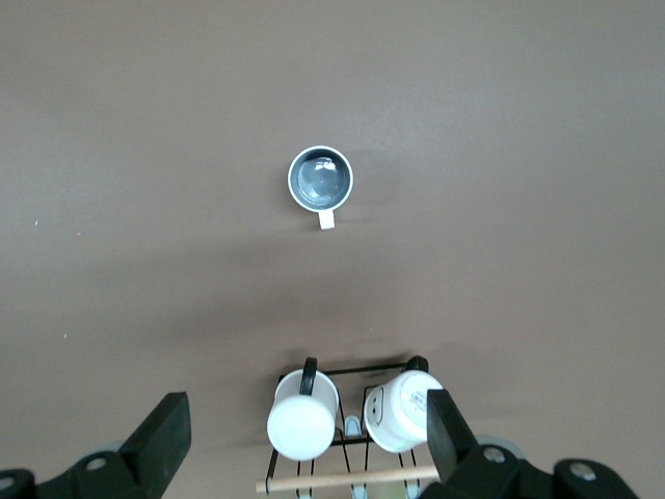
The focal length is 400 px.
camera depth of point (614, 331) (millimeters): 637
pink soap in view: False
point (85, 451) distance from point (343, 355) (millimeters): 475
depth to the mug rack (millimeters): 510
